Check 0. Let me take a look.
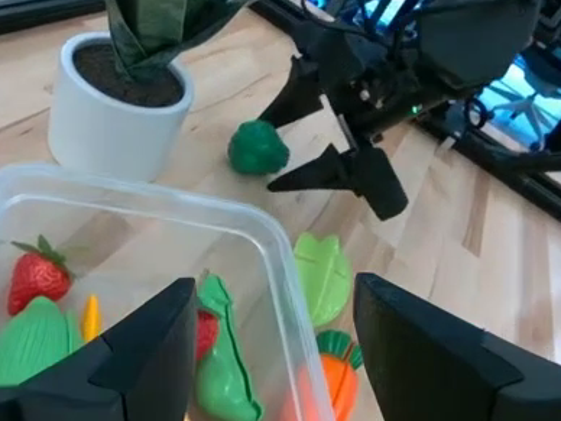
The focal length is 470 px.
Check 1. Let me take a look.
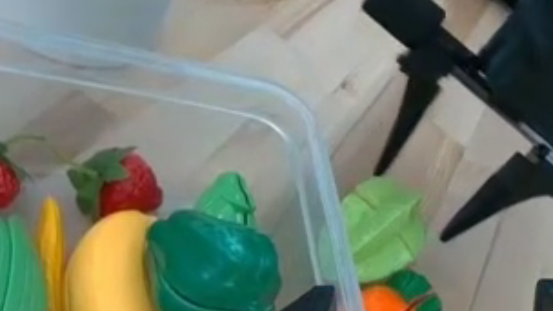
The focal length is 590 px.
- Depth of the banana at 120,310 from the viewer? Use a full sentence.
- Measured from the camera, the banana at 120,310 is 22.3 centimeters away.
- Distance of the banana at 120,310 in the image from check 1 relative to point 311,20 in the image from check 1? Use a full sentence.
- The segment joining point 311,20 in the image from check 1 and the banana at 120,310 in the image from check 1 has a length of 30.4 centimeters.
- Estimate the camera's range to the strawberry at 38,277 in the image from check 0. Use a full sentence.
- Relative to the camera, the strawberry at 38,277 in the image from check 0 sits at a depth of 23.1 centimeters.
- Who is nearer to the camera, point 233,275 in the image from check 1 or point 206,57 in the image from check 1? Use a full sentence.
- Between point 233,275 in the image from check 1 and point 206,57 in the image from check 1, the lens is nearest to point 233,275 in the image from check 1.
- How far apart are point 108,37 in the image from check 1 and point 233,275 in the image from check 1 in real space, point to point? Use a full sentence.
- Measured point to point, point 108,37 in the image from check 1 and point 233,275 in the image from check 1 are 17.5 centimeters apart.
